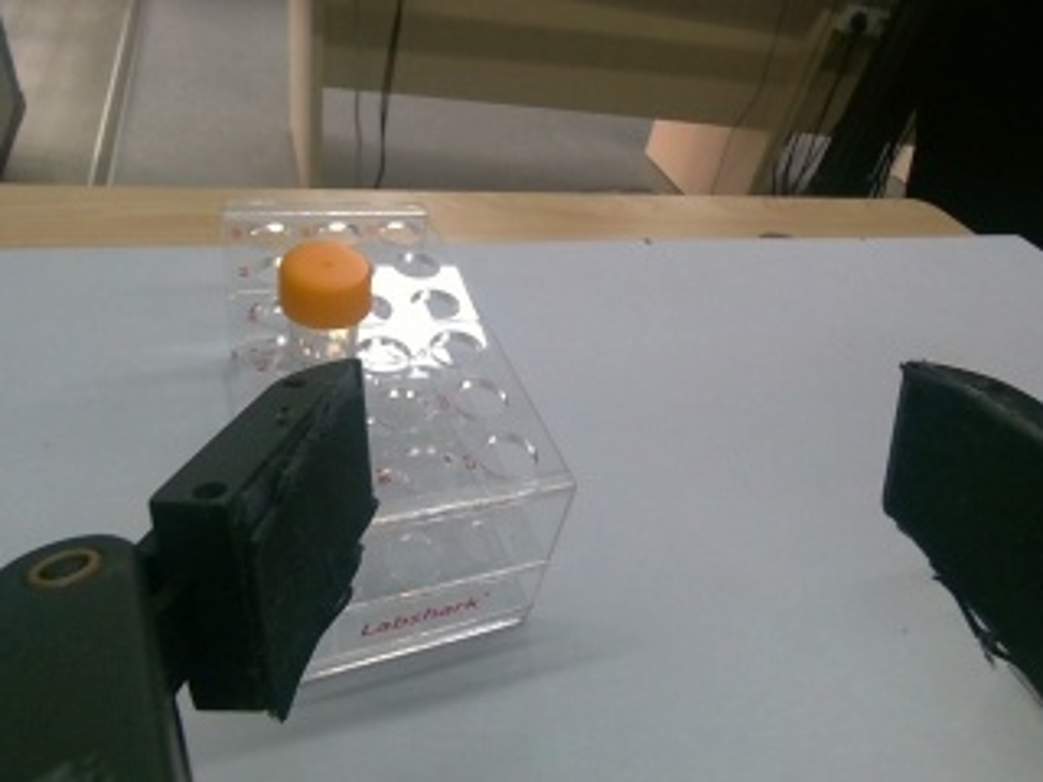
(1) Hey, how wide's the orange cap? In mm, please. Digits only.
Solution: 20
